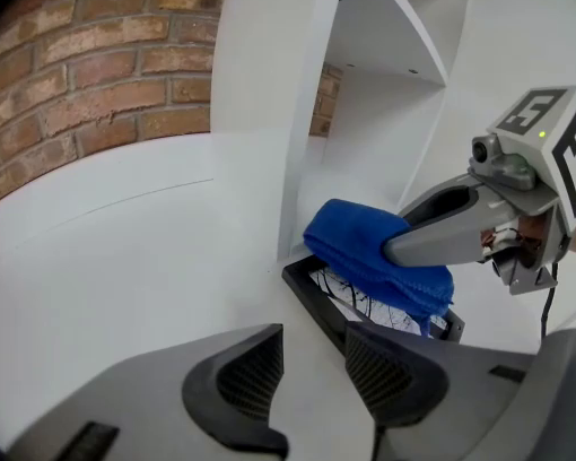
[request] Check if the spot at pixel 357,96 is closer to camera than the spot at pixel 265,283.
[reply] No
[request] the spot at pixel 331,182 vs the spot at pixel 192,168, which is further away
[reply] The spot at pixel 331,182
[request] Which is at a greater distance from the camera, the spot at pixel 324,264 or the spot at pixel 368,237?
[reply] The spot at pixel 324,264
[request] What's the camera's distance to the spot at pixel 297,237? A rough figure will do.
[reply] 18 centimeters
[request] How far is the spot at pixel 368,237 located from the spot at pixel 265,283? A rough figure will do.
[reply] 9 centimeters
